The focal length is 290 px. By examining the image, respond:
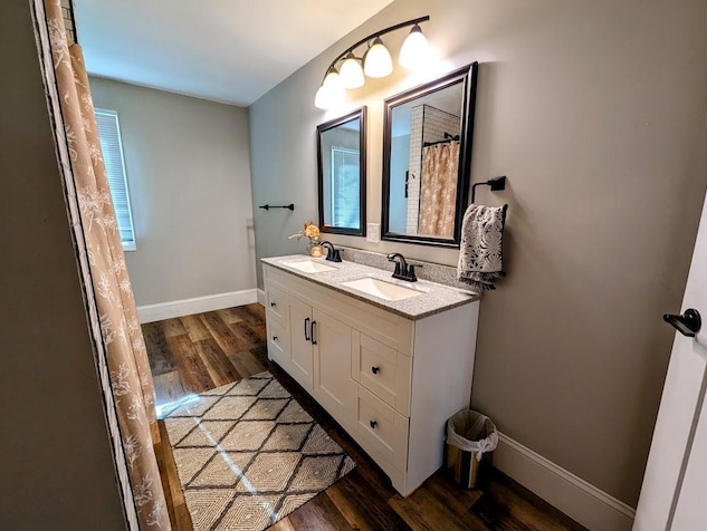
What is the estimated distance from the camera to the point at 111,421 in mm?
600

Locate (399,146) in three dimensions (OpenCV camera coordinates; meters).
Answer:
(0.27, -0.70, 1.72)

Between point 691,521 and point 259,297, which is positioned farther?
point 259,297

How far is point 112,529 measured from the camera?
57 cm

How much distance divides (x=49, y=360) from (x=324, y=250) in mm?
2009

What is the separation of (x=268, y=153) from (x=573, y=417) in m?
3.24

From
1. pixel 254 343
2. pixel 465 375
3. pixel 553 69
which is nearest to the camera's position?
pixel 553 69

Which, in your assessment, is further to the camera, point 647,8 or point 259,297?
point 259,297

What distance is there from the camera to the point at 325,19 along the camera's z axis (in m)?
1.81

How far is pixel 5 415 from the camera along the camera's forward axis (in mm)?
476

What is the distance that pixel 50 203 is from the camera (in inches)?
19.0

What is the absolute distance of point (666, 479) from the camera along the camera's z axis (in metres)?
0.80

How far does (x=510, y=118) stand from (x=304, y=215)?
1.86 metres

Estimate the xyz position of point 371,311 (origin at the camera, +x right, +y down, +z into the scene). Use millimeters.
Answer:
(81, 210, 1324)

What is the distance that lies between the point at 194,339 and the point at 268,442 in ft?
5.39

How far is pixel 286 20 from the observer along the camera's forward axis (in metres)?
1.82

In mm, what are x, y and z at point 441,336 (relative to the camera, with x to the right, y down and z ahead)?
(386, 310, 1279)

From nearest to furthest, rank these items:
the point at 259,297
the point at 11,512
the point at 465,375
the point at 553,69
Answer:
the point at 11,512 < the point at 553,69 < the point at 465,375 < the point at 259,297

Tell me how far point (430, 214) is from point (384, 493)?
138 cm

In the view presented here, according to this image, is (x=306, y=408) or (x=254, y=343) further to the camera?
(x=254, y=343)

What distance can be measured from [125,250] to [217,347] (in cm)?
145

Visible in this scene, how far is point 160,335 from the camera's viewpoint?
2906 mm

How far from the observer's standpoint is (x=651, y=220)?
0.96 m
